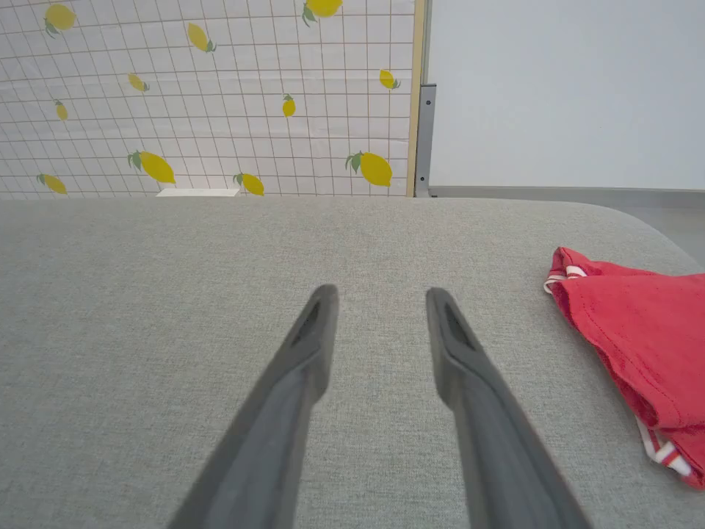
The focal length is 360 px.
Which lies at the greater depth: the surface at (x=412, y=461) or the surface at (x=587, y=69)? the surface at (x=587, y=69)
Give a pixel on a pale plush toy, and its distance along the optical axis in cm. no pale plush toy visible
